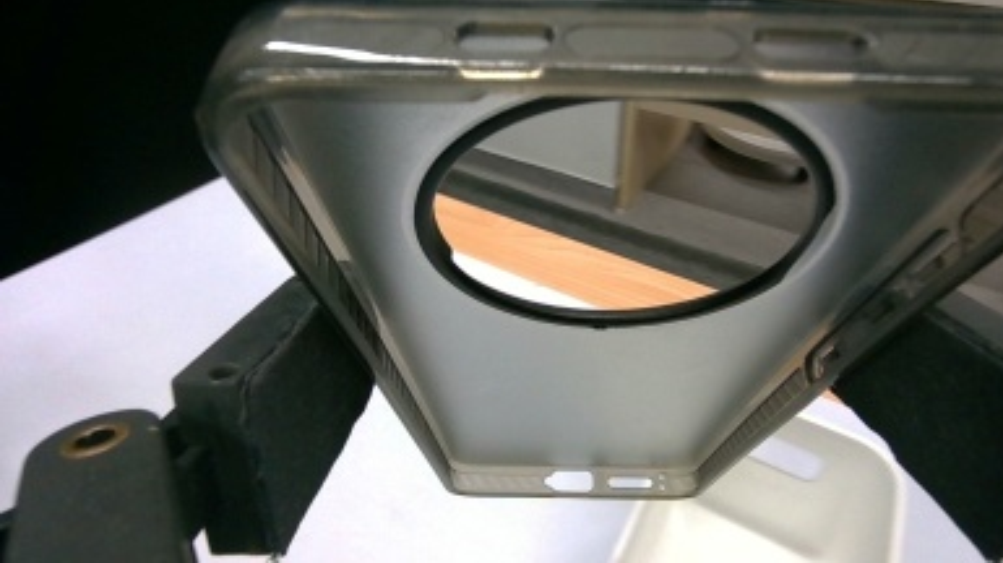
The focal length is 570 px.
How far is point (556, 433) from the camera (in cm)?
12.7
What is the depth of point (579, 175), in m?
1.738
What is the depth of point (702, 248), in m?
1.556
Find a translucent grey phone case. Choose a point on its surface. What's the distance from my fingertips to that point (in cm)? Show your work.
Where the fingertips would meet: pixel (595, 293), depth ≈ 11.2 cm
Translucent grey phone case: pixel (936, 108), depth ≈ 4.5 cm
Forward = object depth - fingertip depth = 4.5 - 11.2 = -6.7 cm
Right of the fingertips ≈ 2.2 cm
Down from the fingertips ≈ -2.0 cm
Distance = √(forward² + right² + down²) = √((-6.7)² + 2.2² + (-2.0)²) = 7.3 cm
